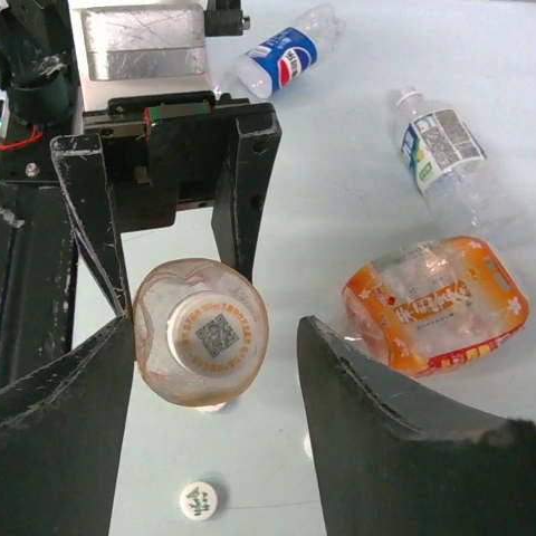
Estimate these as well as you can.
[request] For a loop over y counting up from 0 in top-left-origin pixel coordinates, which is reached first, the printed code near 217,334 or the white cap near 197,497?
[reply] the printed code
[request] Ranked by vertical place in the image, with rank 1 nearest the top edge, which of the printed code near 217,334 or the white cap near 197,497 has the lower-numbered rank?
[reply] the printed code
